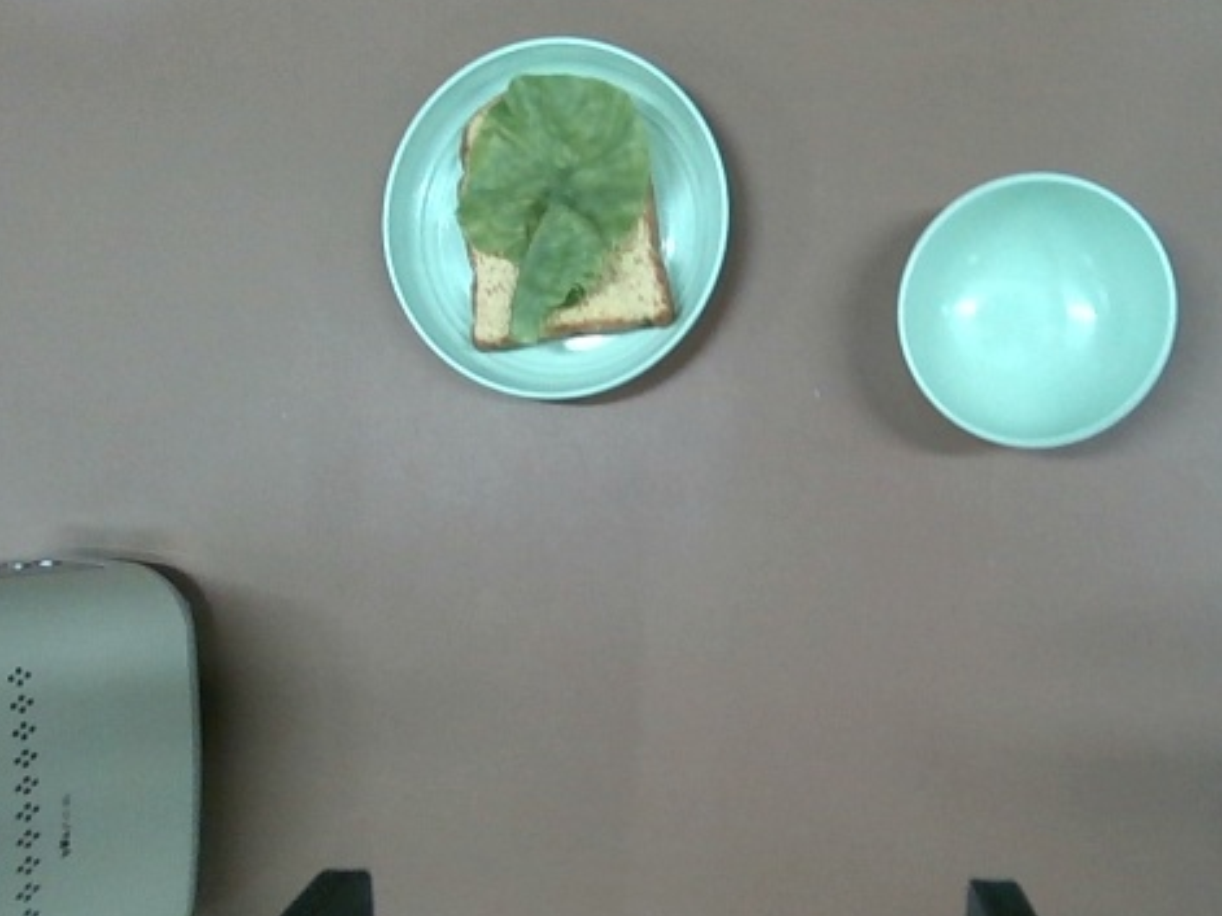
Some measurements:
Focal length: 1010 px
Prompt: Width across the pale-green bowl seen at (1041, 284), please.
(A) 13.5cm
(B) 25.0cm
Response: (A) 13.5cm

Prompt: Work out how far the pale-green bowl seen at (1041, 284) is from the camera's viewpoint.
(A) 109.4cm
(B) 53.7cm
Response: (B) 53.7cm

